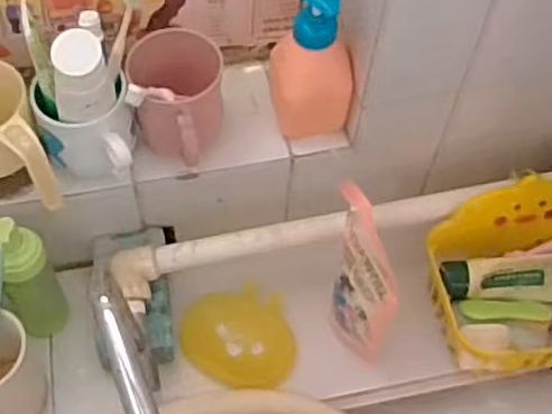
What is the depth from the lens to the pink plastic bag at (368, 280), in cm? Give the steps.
Edges: (366, 195), (353, 351)
Physical span parallel to the image plane ≈ 13.7 cm
Span in the image = sqrt((366 - 353)^2 + (351 - 195)^2) = 157 px
Focal length ≈ 740 px
Distance = focal length * physical span / span in the image = 740 * 13.7 / 157 = 64.6 cm
